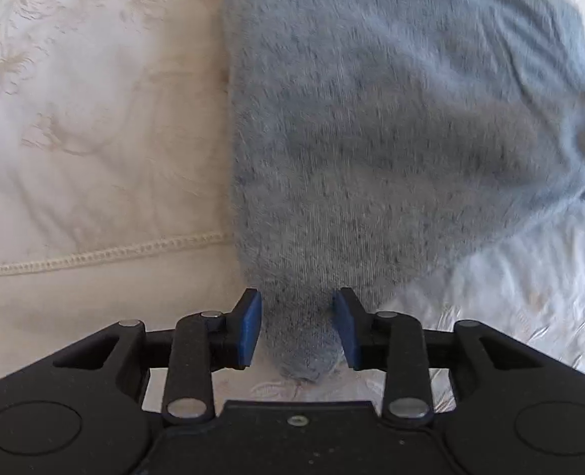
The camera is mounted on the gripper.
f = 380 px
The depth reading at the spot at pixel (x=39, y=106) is 20.8 cm.
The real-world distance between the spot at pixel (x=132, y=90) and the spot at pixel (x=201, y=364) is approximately 20.9 cm.
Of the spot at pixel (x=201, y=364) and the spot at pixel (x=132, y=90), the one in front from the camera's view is the spot at pixel (x=201, y=364).
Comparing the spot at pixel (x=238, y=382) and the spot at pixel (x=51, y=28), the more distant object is the spot at pixel (x=51, y=28).
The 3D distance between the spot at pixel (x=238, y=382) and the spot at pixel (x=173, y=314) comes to 5.1 cm.
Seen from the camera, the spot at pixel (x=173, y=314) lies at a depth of 19.3 cm.
